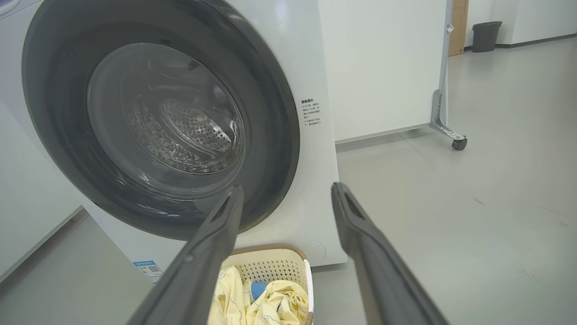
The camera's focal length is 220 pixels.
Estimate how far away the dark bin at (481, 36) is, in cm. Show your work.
True size ≈ 25.7 cm
Opposite edges: (473, 36), (496, 36)
Size in pixels = 496 − 473 = 23 px
Depth = focal length × true size / size in pixels = 220 × 25.7 / 23 = 245.8 cm
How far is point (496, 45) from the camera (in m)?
2.64
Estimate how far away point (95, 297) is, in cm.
69.7
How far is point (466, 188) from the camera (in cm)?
75.8
